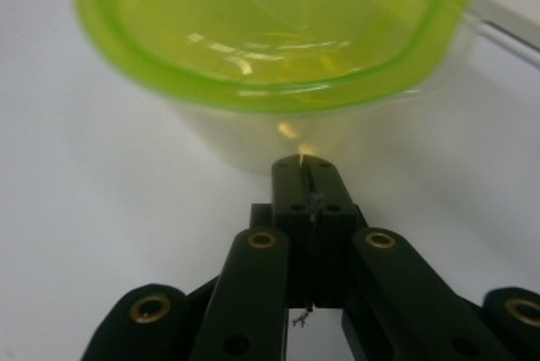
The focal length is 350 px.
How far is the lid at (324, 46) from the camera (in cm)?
16.4
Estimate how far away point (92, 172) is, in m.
0.14
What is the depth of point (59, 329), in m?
0.11
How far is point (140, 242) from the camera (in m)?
0.12
